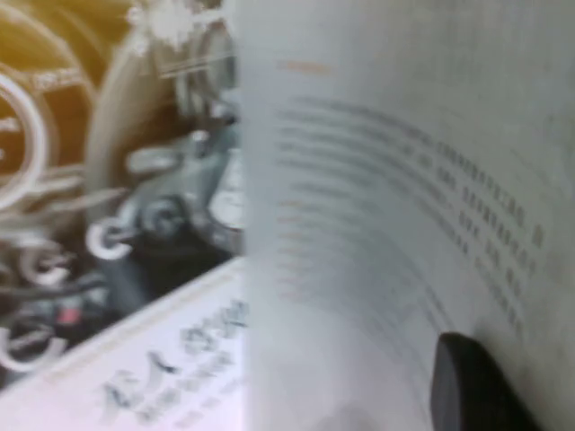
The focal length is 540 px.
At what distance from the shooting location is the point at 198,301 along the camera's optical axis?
211 millimetres

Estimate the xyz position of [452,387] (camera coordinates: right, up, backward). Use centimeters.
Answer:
(3.1, -3.0, -9.8)

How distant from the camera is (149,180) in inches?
7.16

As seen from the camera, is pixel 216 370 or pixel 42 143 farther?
pixel 216 370

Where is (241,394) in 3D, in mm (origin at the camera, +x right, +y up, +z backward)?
(-17, -76, -241)

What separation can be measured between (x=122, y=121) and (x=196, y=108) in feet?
0.088

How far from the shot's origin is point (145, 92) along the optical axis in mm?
174

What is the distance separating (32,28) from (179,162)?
0.196 feet

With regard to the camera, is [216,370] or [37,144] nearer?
[37,144]

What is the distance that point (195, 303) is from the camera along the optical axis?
210 millimetres

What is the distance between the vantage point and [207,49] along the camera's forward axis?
183 millimetres

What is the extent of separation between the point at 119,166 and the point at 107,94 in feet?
0.074

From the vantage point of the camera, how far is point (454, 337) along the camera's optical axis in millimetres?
110

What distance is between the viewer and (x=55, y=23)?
0.501 feet

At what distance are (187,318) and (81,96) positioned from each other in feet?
0.300

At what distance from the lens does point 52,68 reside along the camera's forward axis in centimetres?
15.5

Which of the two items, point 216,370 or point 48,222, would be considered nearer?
point 48,222

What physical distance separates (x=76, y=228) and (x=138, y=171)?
2.7 centimetres

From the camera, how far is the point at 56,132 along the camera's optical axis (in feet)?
0.523

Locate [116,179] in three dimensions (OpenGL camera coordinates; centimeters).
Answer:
(-5.2, 1.4, -17.4)

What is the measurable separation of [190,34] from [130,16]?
0.021 m
